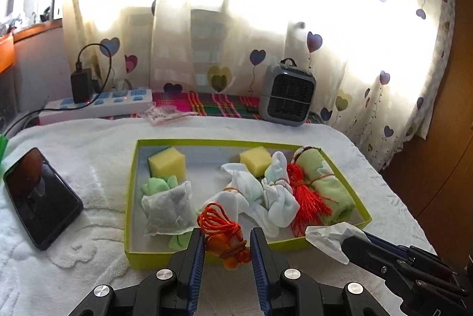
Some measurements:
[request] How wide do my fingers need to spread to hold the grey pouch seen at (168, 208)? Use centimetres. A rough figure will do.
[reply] 4cm
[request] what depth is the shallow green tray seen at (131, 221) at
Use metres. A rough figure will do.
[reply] 0.17m
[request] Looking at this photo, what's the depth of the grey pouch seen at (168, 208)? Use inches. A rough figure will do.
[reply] 7in
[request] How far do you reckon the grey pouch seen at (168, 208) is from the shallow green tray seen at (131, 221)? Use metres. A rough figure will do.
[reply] 0.04m
